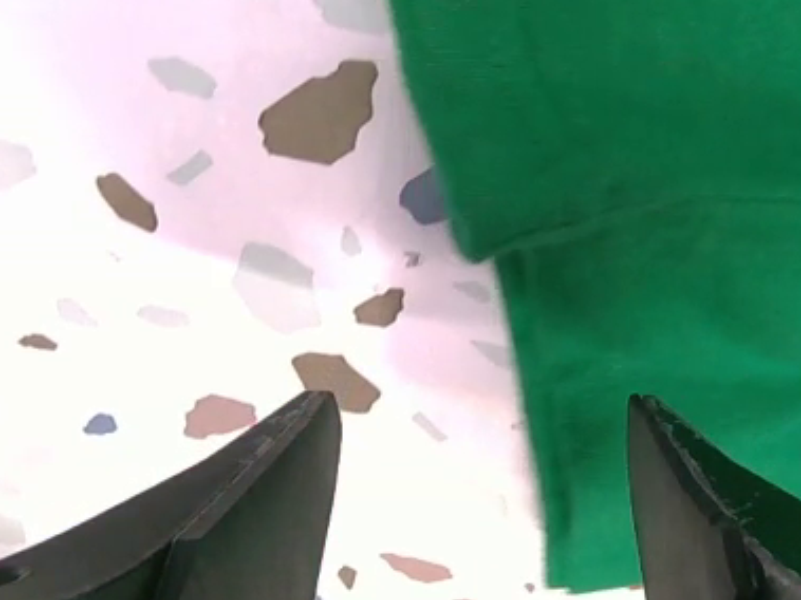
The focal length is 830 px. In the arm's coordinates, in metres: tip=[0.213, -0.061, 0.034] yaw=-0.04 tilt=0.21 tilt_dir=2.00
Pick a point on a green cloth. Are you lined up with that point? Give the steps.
Green cloth: at (795, 53)
Spot straight below the gripper: (496, 315)
Error right in the picture ≈ 0.047 m
Error up in the picture ≈ 0.059 m
Picture right, in the arm's axes = (cos(yaw), sin(yaw)) = (cos(-0.04), sin(-0.04)) = (0.999, -0.040)
Picture up, in the arm's axes = (-sin(yaw), cos(yaw)) = (0.040, 0.999)
Move = error right × picture right + error up × picture up = 0.047 × (0.999, -0.040) + 0.059 × (0.040, 0.999) = (0.049, 0.057) m
Target = tip + move = (0.213, -0.061) + (0.049, 0.057) = (0.262, -0.004) m
Distance to move = √(0.049² + 0.057²) = 0.075 m
Lined up (within 0.02 m)? 0.075 ≥ 0.02, so no
